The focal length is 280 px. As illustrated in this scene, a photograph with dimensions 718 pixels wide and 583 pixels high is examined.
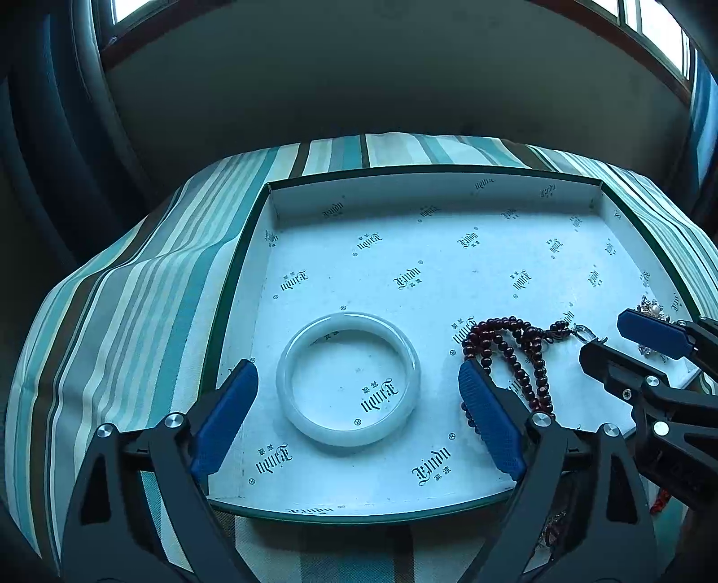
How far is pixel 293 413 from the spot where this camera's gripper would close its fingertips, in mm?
39

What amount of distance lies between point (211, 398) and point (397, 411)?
7.6cm

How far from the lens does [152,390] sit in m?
0.13

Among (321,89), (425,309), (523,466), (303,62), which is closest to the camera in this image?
(523,466)

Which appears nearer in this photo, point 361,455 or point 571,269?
point 361,455

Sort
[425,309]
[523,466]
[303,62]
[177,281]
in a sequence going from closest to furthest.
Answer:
[523,466]
[425,309]
[177,281]
[303,62]

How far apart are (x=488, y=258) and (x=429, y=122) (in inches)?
21.25

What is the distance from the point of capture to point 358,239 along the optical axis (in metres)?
0.20

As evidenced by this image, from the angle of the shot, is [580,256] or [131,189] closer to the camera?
[580,256]

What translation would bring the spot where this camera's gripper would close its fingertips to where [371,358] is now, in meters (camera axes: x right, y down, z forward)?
(0.007, -0.001, 0.008)

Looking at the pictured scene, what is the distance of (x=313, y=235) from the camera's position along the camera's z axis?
0.20 m

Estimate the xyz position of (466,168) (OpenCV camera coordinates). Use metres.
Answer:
(0.087, -0.099, 0.195)

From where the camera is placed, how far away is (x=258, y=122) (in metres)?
0.53

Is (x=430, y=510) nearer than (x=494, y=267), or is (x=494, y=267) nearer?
(x=430, y=510)

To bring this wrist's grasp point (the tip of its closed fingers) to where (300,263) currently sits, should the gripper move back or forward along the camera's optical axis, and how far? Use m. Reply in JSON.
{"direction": "forward", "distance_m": 0.055}

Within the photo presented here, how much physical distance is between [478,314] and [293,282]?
116mm

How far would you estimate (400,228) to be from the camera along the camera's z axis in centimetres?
20.0

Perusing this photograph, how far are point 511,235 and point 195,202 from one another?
1.174 ft

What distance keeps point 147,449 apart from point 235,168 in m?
0.39

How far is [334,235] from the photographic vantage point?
20.1 centimetres

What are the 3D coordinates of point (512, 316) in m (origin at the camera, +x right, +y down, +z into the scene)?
(0.086, 0.014, 0.136)

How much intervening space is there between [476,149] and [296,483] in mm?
383

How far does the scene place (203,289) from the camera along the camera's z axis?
0.593 feet

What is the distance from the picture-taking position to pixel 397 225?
0.20 m

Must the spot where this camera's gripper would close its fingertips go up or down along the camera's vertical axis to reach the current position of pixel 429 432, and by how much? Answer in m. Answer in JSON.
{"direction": "down", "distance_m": 0.030}

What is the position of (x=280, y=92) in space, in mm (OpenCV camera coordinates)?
(-173, -442, 478)

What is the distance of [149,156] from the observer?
0.53 meters
